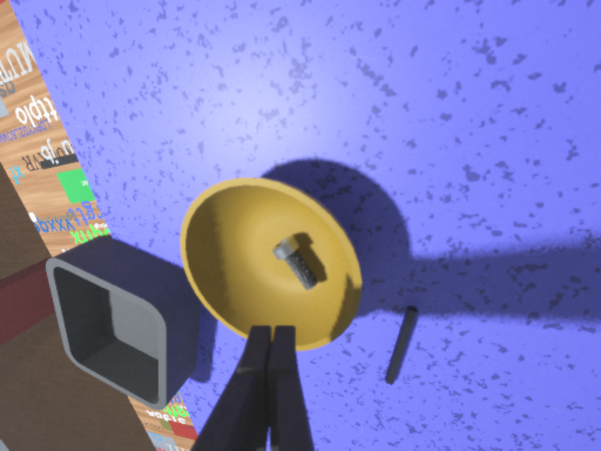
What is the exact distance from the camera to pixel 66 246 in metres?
0.225

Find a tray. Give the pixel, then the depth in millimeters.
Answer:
(122, 325), 231 millimeters

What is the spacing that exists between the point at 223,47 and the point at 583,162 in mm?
138

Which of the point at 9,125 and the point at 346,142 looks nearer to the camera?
the point at 346,142

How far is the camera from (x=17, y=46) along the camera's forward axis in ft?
0.547

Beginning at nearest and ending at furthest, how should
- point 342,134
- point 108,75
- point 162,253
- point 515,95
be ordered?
point 515,95, point 342,134, point 108,75, point 162,253

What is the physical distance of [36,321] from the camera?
1.209 metres

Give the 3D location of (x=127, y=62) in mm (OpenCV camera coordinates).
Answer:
(-82, -77, 145)

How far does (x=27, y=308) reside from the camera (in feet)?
3.883

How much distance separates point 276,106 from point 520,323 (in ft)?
0.453

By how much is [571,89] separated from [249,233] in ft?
0.436

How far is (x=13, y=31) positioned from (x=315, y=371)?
0.824 ft

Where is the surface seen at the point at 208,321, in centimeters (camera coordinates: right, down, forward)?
(-6.0, 6.2, 20.0)

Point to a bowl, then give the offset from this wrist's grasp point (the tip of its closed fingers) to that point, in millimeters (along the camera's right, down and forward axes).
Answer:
(248, 266), offset (-18, -25, 54)

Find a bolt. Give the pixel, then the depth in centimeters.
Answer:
(295, 262), 14.0 centimeters

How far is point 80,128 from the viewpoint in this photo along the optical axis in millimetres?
171

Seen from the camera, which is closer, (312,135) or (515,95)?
(515,95)

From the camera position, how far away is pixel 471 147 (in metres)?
0.111

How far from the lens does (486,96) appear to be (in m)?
0.103

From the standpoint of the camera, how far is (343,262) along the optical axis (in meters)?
0.133
